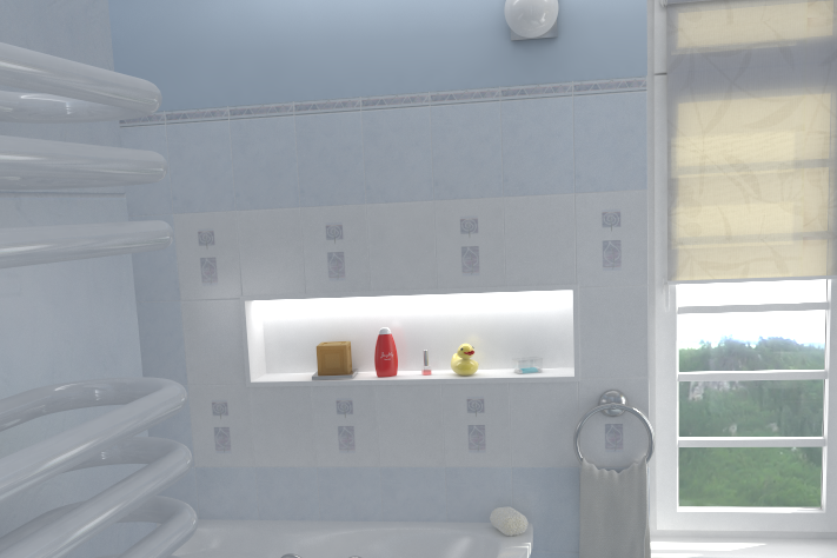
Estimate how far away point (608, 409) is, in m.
3.78
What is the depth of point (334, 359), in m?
4.02
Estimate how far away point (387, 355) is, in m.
4.00
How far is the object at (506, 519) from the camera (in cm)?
386.5
